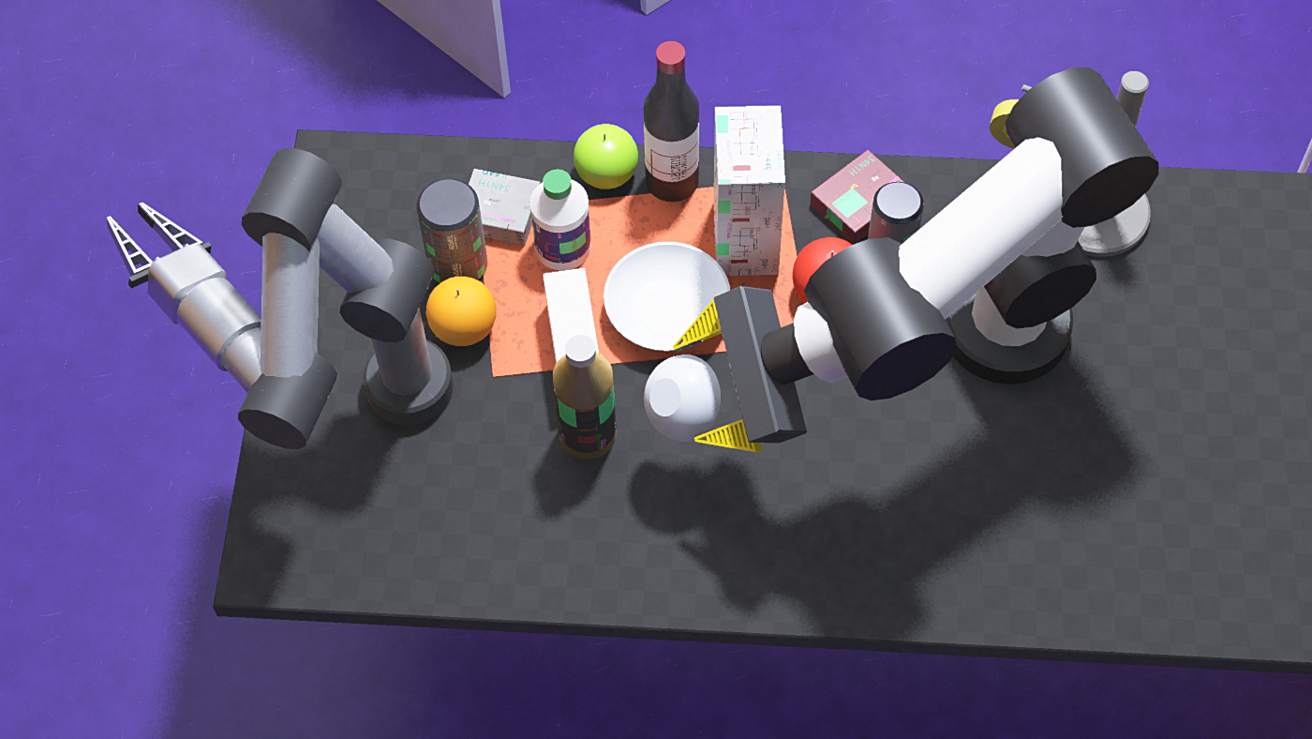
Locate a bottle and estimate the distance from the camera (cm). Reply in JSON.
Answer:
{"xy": [560, 221], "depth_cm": 229.3}

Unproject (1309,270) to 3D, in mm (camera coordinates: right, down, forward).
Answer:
(716, -108, 2361)

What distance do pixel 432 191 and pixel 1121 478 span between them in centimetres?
78.1

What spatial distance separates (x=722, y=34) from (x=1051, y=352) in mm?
1221

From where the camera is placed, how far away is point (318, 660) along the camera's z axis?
2840 mm

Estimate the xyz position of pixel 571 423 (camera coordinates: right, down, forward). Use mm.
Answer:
(-86, 55, 2196)

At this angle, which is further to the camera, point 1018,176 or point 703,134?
point 703,134

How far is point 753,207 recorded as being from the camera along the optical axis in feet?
7.380

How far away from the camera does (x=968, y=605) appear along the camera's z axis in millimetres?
2172

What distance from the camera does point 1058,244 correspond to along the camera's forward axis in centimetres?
211.9

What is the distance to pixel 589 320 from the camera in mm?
2266

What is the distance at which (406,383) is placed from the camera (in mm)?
2238

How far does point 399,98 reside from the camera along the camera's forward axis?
3.290 m

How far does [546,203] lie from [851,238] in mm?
346

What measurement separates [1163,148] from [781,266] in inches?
42.47

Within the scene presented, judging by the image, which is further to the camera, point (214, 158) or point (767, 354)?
point (214, 158)

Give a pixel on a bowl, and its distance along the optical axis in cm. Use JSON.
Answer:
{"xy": [682, 398], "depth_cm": 212.6}

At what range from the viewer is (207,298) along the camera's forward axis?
6.843 ft

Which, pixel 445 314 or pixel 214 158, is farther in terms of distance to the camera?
pixel 214 158
